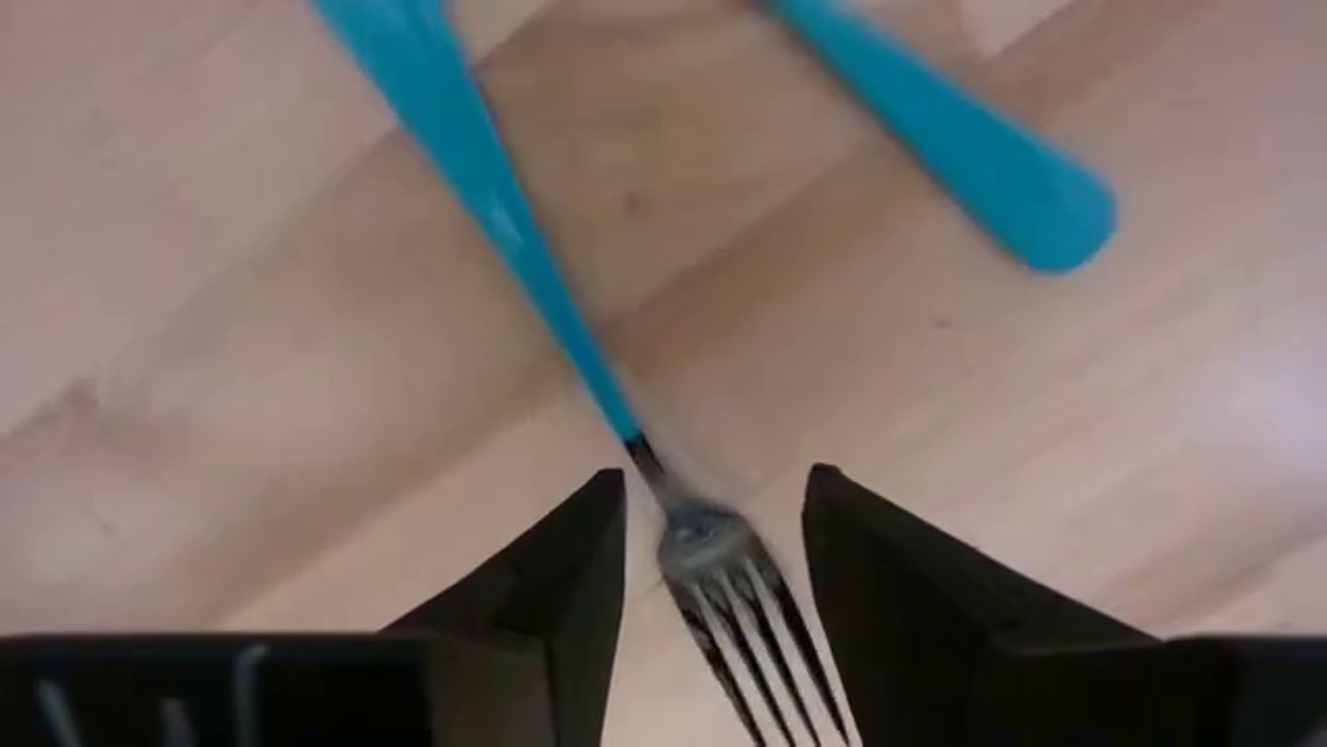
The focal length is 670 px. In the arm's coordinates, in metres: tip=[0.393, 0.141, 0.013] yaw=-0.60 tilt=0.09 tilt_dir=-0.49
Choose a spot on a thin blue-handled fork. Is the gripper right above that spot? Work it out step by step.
Thin blue-handled fork: pixel (544, 293)
Spot straight below the gripper: (704, 440)
Offset right in the picture ≈ -0.028 m
Offset up in the picture ≈ 0.029 m
Picture right, in the arm's axes = (cos(yaw), sin(yaw)) = (cos(-0.60), sin(-0.60)) = (0.825, -0.565)
Picture up, in the arm's axes = (-sin(yaw), cos(yaw)) = (0.565, 0.825)
Move = offset right × picture right + offset up × picture up = -0.028 × (0.825, -0.565) + 0.029 × (0.565, 0.825) = (-0.007, 0.040) m
Goal = tip + move = (0.393, 0.141) + (-0.007, 0.040) = (0.386, 0.181) m
Distance to move = √((-0.007)² + 0.040²) = 0.041 m
Lined up (within 0.02 m)? 0.041 ≥ 0.02, so no
